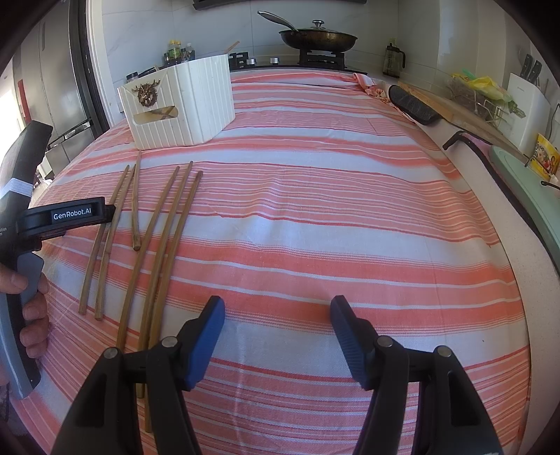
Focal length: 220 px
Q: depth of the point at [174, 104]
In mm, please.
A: Around 218 millimetres.
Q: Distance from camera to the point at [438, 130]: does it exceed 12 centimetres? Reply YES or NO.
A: YES.
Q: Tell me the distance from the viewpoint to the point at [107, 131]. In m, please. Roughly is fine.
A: 0.47 metres.
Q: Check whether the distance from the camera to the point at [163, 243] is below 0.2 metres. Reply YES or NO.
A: YES.
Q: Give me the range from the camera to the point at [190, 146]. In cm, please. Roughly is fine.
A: About 27 centimetres from the camera.
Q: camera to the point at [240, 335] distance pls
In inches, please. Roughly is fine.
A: 4 inches or so.
